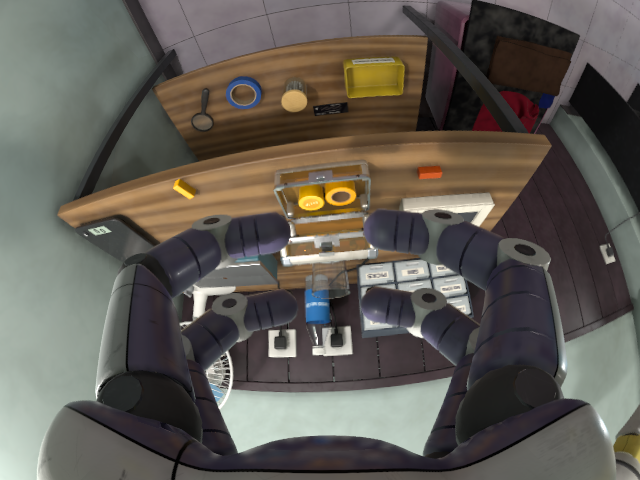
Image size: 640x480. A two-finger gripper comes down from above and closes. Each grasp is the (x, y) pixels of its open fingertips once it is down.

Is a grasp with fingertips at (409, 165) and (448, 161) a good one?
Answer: No

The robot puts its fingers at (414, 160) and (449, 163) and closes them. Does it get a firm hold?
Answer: No

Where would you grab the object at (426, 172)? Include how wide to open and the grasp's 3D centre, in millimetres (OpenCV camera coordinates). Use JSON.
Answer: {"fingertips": [[411, 169], [445, 171]], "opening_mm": 54, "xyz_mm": [152, -97, 347]}

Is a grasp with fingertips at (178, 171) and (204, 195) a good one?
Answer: No

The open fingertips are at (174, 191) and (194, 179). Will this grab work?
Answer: Yes

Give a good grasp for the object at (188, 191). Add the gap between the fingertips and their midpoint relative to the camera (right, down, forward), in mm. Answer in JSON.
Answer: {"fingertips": [[171, 174], [197, 197]], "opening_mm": 63, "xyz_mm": [-196, -78, 352]}

